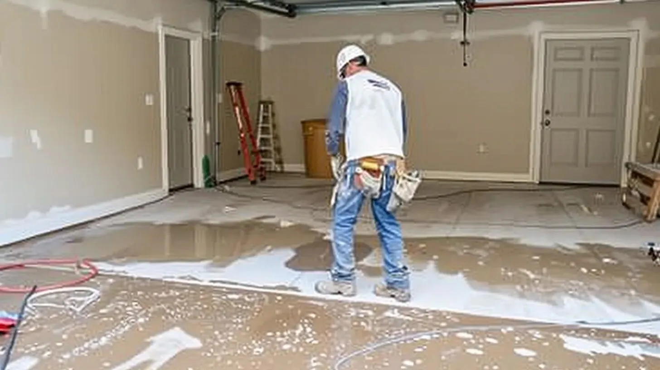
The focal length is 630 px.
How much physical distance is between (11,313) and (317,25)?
7024 millimetres

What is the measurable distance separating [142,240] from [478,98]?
5.49m

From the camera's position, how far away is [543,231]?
5.57 m

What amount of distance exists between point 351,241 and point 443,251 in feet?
4.43

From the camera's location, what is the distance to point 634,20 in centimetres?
815

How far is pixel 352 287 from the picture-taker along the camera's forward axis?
12.2 ft

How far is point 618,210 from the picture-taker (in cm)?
670

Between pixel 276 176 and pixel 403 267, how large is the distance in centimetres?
598

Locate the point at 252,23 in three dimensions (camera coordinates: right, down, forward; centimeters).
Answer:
(-117, -244, 947)

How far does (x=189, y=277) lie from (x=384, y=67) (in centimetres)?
593

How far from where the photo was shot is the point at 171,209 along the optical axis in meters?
6.63

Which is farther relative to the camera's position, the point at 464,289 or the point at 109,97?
the point at 109,97

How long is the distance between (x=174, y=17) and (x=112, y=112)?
1.66 metres

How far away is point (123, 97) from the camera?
6.53 m

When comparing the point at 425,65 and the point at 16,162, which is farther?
the point at 425,65

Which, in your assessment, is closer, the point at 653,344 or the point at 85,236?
the point at 653,344

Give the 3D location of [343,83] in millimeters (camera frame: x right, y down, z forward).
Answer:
(77, -564, 3494)

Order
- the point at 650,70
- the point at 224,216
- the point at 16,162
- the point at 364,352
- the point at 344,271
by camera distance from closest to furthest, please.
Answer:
the point at 364,352
the point at 344,271
the point at 16,162
the point at 224,216
the point at 650,70

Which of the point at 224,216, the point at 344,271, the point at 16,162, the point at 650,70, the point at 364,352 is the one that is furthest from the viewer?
the point at 650,70

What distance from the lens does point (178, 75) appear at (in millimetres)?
7793

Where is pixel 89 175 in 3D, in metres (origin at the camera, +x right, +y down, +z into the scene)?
(-2.30, -0.09, 6.01)

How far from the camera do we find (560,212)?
21.4 feet

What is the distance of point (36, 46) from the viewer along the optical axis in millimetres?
5289
